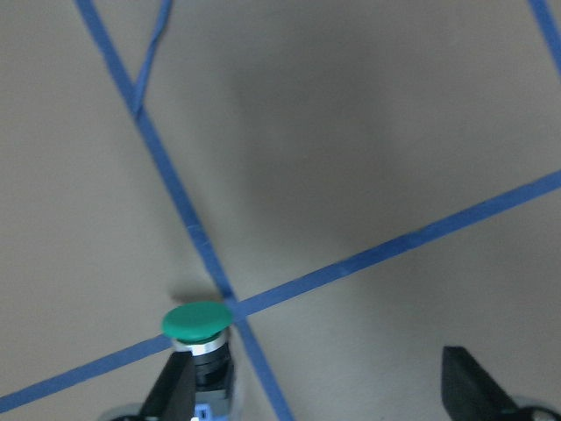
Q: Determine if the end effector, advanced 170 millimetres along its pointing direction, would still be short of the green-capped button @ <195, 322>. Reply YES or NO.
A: NO
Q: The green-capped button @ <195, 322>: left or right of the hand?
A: It's left for the green-capped button @ <195, 322>.
